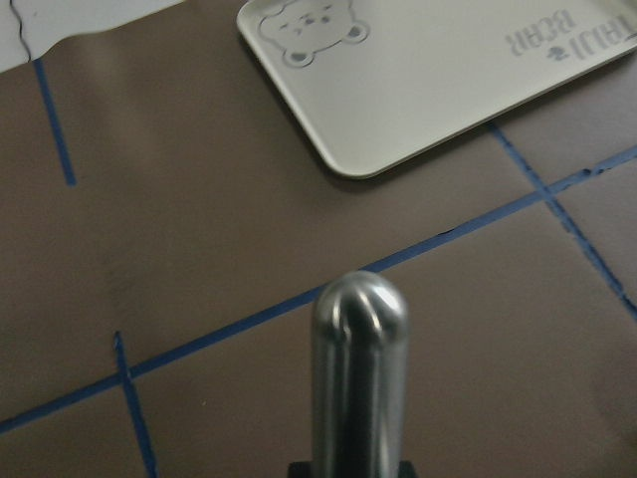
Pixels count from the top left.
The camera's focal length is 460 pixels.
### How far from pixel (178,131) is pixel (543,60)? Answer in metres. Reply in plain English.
A straight line from pixel (543,60) to pixel (178,131) would be 0.398 metres long.

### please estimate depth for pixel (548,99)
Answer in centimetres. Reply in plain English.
From the lens, pixel (548,99) is about 47.2 centimetres away.

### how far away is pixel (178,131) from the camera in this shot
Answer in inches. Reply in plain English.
In camera coordinates, pixel (178,131) has a depth of 19.3 inches.

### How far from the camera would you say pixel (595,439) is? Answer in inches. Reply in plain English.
Pixel (595,439) sits 13.3 inches from the camera.

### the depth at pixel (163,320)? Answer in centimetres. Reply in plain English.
Pixel (163,320) is at a depth of 41.0 centimetres.

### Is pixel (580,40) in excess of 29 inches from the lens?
no

